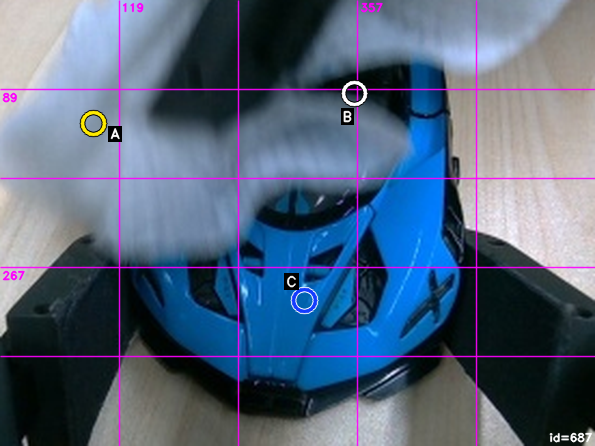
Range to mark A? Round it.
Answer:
approx. 7 centimetres
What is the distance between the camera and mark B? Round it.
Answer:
approx. 9 centimetres
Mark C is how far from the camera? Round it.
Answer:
approx. 8 centimetres
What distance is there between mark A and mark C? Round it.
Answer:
approx. 4 centimetres
